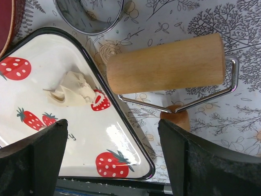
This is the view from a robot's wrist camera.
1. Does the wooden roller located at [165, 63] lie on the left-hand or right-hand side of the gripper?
right
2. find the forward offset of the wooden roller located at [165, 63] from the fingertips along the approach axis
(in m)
0.029
